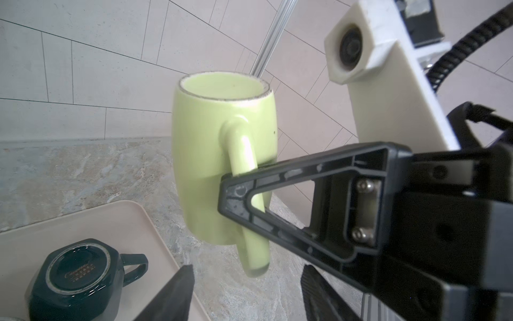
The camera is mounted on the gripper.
In the direction the gripper is pointing, how far off is the dark mug at pixel column 77, row 278? Answer in a sentence.
The dark mug at pixel column 77, row 278 lies ahead of the gripper tips, along the gripper axis, by 4.4 cm.
How much does the wrist need to advance for the fingertips to be even with the green mug at pixel column 222, row 167? Answer in a sentence.
The forward distance from the fingertips along the tool axis to the green mug at pixel column 222, row 167 is 2.3 cm.
For the hand to aim right at the dark mug at pixel column 77, row 278, up or down according to its camera? Answer in a sentence.
Pointing the TCP at the dark mug at pixel column 77, row 278 means moving it in the image down.
Estimate how far the green mug at pixel column 222, row 167 sits to the left or right of the gripper tips. Answer in a sentence.
The lateral offset of the green mug at pixel column 222, row 167 from the gripper fingertips is 1.4 cm to the left.
Which way should I jog the tool to line it up with the dark mug at pixel column 77, row 278, left or right? Answer in a sentence.
Measured against the claw, the dark mug at pixel column 77, row 278 lies left.
